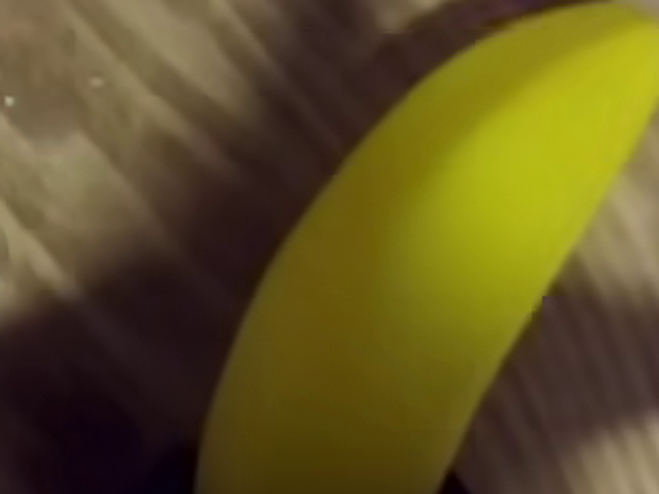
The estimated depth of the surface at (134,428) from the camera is 0.139 m.
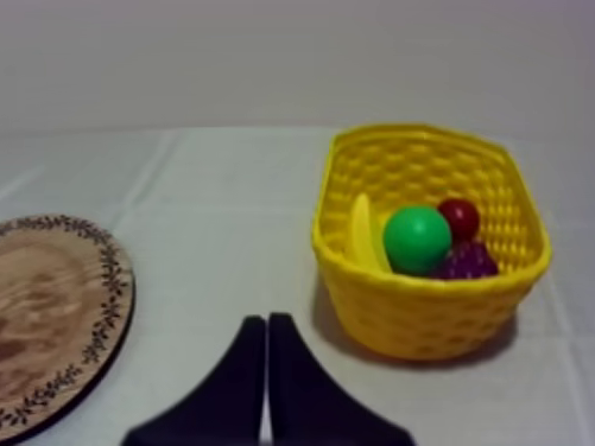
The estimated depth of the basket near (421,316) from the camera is 0.292 m.
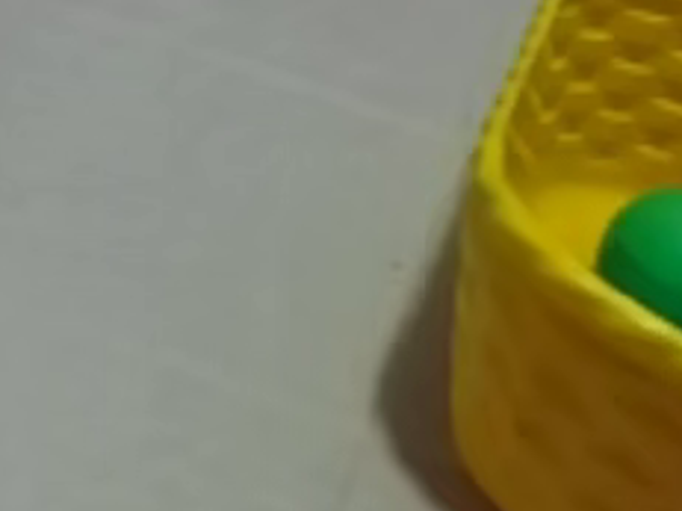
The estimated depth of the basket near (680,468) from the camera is 0.268 m.
